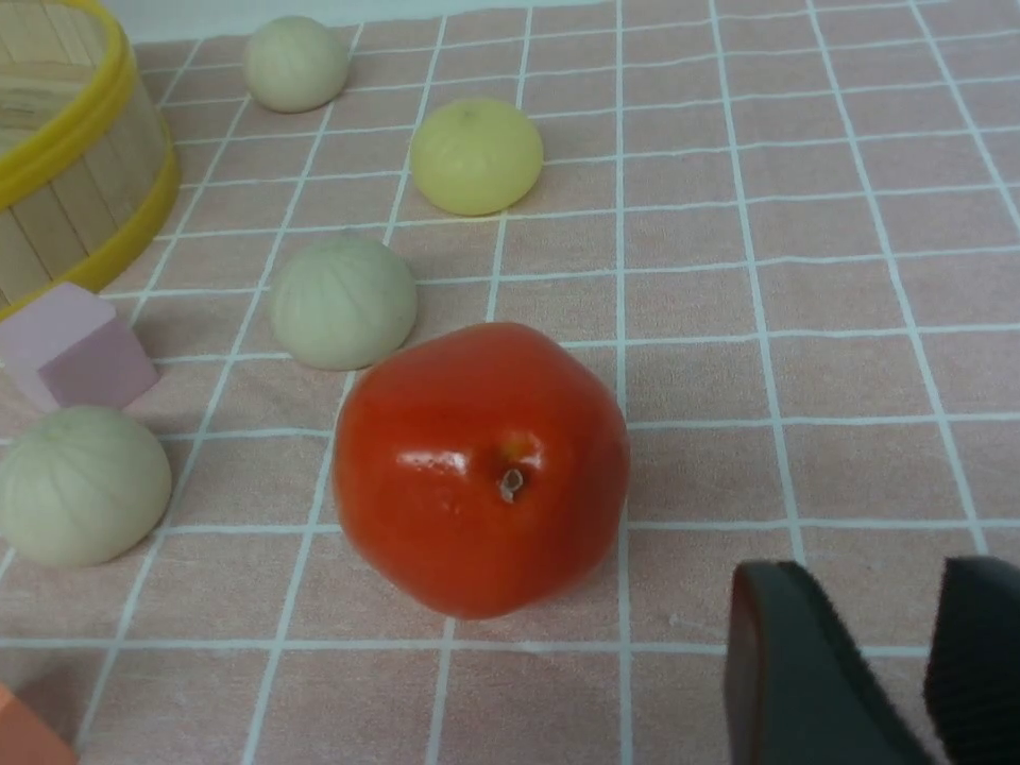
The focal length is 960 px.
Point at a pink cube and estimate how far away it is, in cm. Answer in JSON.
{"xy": [66, 346], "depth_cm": 32.1}
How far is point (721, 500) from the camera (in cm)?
28.1
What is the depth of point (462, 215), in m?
0.40
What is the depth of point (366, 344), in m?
0.33
